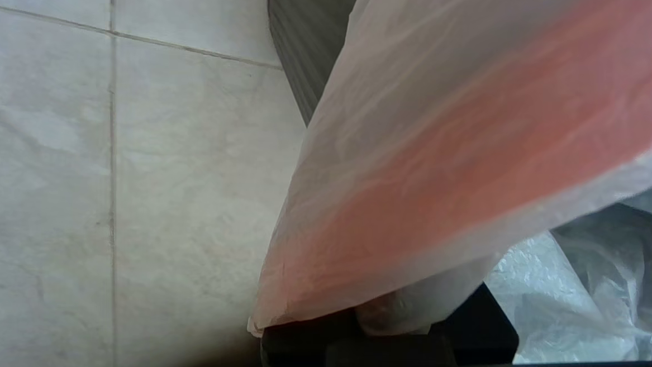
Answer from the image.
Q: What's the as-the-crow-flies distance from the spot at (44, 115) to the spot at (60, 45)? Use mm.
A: 61 mm
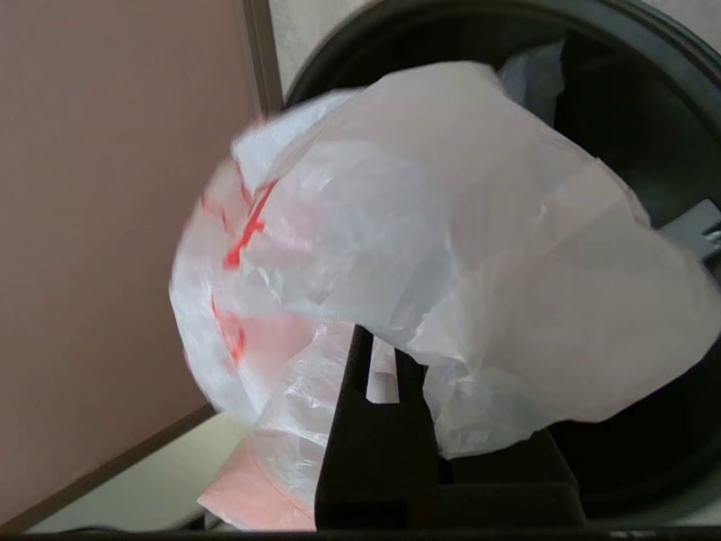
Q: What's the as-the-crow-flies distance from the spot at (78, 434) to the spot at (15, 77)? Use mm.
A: 417 mm
